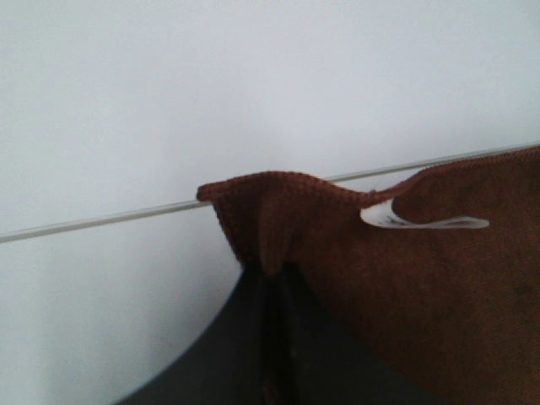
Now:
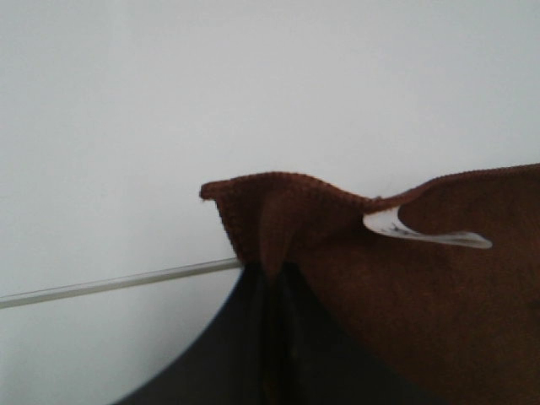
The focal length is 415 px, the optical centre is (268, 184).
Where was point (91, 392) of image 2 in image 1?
[89, 304]
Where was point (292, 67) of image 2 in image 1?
[256, 12]
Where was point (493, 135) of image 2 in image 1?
[431, 87]
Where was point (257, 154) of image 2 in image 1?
[221, 104]
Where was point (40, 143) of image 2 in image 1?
[20, 91]
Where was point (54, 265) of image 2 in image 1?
[47, 205]
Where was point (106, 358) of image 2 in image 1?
[99, 279]
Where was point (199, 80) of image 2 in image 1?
[166, 25]
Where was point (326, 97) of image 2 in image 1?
[286, 46]
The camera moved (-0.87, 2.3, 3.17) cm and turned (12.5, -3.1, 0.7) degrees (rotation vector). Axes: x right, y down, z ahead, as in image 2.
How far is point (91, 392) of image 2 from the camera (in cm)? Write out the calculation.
Same point in image 1: (89, 304)
Lens distortion: small
With the camera's turn undone = (89, 304) rotated by (-12.5, 3.1, -0.7) degrees = (102, 409)
Parallax in y = 409 - 392 = 17 px
Pixels from centre = 409 - 184 = 225 px
Depth = (focal length * move down - pixels from centre * move ahead) / parallax = (415 * 2.3 - 225 * 3.17) / 17 = (954.5 - 713.25) / 17 = 241.25 / 17 = 14.2 cm
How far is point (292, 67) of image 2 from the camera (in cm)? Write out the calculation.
Same point in image 1: (256, 12)
Lens distortion: small
With the camera's turn undone = (256, 12) rotated by (-12.5, 3.1, -0.7) degrees = (277, 111)
Parallax in y = 111 - 67 = 44 px
Pixels from centre = 111 - 184 = -73 px
Depth = (focal length * move down - pixels from centre * move ahead) / parallax = (415 * 2.3 - (-73) * 3.17) / 44 = (954.5 - (-231.41)) / 44 = 1185.91 / 44 = 27.0 cm
